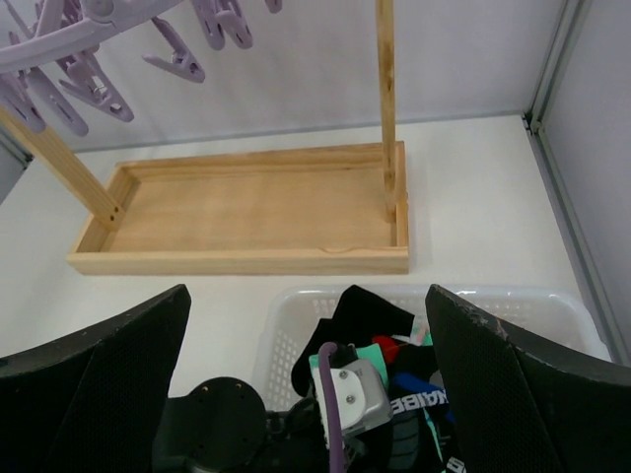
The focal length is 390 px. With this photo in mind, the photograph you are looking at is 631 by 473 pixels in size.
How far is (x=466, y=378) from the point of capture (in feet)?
0.362

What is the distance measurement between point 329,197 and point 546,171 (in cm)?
37.5

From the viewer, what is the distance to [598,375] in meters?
0.068

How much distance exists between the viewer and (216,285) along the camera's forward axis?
62.3cm

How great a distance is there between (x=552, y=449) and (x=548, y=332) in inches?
17.15

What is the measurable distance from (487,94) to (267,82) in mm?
424

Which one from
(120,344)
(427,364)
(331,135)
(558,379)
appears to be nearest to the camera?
(558,379)

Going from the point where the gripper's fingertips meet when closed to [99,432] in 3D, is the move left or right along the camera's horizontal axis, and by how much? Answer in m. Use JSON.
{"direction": "left", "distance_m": 0.045}

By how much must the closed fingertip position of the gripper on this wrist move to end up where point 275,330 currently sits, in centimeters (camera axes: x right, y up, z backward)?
(-4.2, -8.5, -29.6)

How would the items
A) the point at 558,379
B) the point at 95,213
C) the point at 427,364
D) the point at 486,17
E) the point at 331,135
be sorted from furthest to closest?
the point at 331,135, the point at 95,213, the point at 486,17, the point at 427,364, the point at 558,379

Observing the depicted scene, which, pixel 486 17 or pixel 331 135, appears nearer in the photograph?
pixel 486 17

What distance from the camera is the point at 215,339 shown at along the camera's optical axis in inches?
22.31

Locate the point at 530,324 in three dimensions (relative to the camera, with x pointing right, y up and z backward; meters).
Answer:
(0.250, -0.099, -0.444)

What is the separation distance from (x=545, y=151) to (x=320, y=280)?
474 millimetres

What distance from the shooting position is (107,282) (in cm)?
66.7

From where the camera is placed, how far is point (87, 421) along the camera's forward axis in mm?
81

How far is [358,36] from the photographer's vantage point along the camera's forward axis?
666mm

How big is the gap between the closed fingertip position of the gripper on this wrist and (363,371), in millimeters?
155

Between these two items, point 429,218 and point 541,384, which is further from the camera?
point 429,218

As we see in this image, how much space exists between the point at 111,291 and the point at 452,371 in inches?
26.02

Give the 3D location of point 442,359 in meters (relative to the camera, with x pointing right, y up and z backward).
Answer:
(0.043, -0.041, -0.131)

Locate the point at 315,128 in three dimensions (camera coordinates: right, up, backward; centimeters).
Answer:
(0.1, 23.8, -82.8)

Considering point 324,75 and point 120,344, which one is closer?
point 120,344

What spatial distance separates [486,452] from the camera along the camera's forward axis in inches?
3.86

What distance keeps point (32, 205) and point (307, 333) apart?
722 millimetres

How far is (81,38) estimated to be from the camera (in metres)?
0.265

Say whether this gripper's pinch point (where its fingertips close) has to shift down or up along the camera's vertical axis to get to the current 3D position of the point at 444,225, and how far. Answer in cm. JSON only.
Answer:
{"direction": "up", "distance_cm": 4.3}
